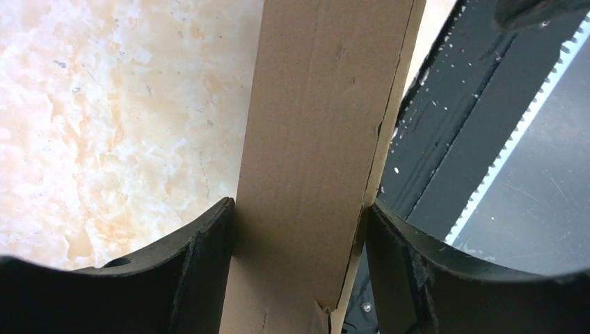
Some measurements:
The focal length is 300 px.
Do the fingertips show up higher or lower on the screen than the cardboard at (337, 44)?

lower

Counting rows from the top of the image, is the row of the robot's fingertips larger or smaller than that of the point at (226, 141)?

larger

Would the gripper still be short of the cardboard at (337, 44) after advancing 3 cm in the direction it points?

no

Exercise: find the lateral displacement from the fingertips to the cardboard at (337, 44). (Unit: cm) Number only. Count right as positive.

1.2

